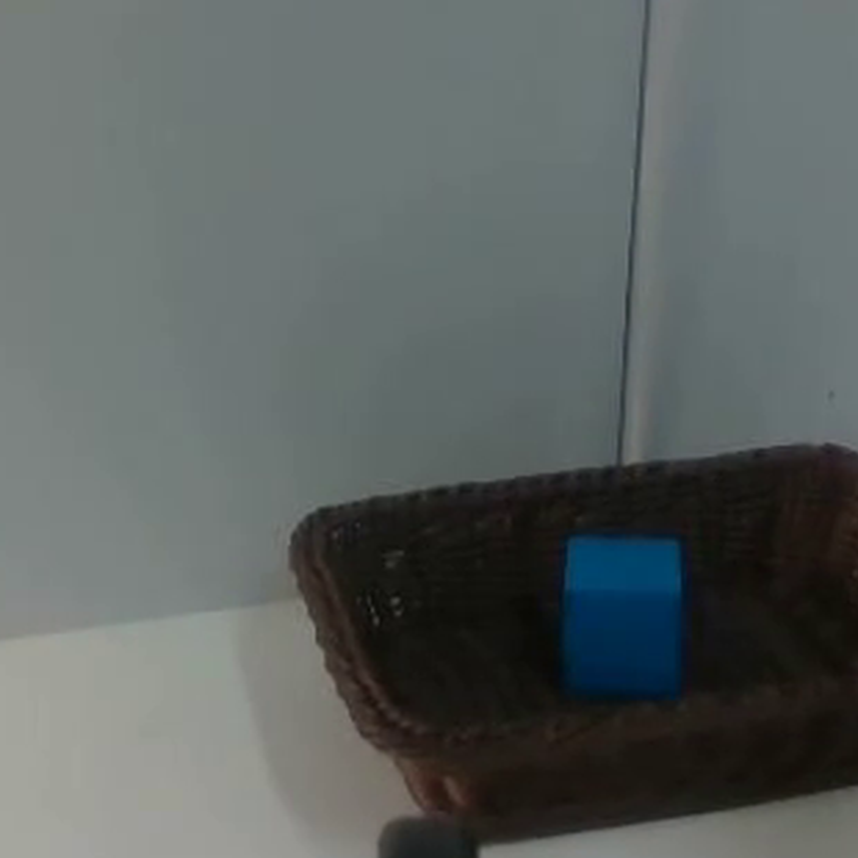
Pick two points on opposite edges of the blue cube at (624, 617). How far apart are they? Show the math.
Real size: about 4.9 cm
Endpoints: (563, 617), (682, 617)
Size in the image = 682 - 563 = 119 px
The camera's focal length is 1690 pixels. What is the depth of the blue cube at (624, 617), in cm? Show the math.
Depth = focal length * real size / size in the image = 1690 * 4.9 / 119 = 69.6 cm
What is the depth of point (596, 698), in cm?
73.0
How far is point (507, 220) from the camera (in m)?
0.763
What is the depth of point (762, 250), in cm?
80.2
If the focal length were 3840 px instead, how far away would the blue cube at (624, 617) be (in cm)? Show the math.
Depth = focal length * real size / size in the image = 3840 * 4.9 / 119 = 158.1 cm
